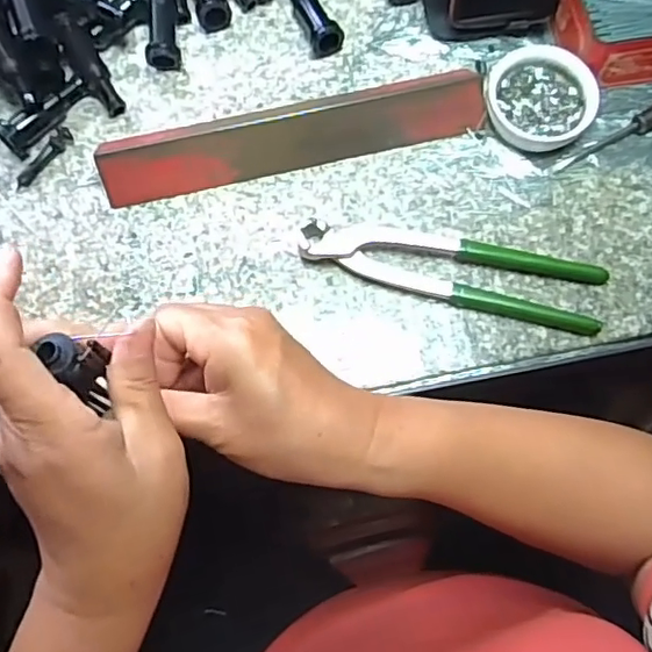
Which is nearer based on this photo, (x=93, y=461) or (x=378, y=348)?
(x=93, y=461)

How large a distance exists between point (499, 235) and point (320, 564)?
13.98 inches

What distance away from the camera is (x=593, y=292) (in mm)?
431

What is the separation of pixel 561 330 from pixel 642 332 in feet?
0.179

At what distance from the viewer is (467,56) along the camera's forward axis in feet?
1.585

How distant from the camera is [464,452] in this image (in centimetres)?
29.8

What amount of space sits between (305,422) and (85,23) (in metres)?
0.341

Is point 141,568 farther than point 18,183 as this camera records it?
No

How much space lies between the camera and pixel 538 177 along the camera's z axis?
45.6 centimetres

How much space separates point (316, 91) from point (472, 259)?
167 millimetres

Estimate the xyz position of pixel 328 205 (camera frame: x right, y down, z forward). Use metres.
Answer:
(0.002, -0.082, 0.449)

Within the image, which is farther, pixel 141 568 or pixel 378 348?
pixel 378 348

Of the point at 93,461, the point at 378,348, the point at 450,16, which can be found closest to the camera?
the point at 93,461

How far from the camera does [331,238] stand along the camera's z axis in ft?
1.410

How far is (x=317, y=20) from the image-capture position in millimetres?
473

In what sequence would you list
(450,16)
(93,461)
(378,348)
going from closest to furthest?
1. (93,461)
2. (378,348)
3. (450,16)

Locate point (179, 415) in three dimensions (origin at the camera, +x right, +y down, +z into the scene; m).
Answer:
(-0.066, 0.041, 0.296)

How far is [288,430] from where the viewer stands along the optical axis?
28.4cm

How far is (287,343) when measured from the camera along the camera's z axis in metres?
0.299

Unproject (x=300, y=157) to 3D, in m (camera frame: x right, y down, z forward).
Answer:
(-0.017, -0.114, 0.452)

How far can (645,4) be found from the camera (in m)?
0.459

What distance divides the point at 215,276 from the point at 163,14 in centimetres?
19.2

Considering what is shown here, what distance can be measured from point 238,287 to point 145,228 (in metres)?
0.075
